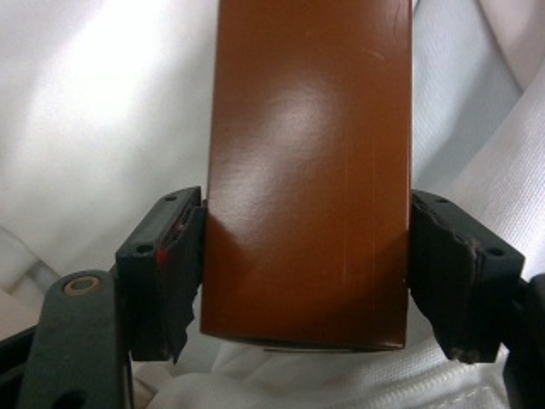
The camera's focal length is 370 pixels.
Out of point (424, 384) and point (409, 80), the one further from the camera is point (424, 384).
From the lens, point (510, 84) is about 5.9 in away.
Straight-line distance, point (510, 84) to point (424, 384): 4.7 in.
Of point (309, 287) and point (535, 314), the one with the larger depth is point (309, 287).
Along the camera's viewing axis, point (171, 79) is 5.8 in out.
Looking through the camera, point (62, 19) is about 5.4 in away.
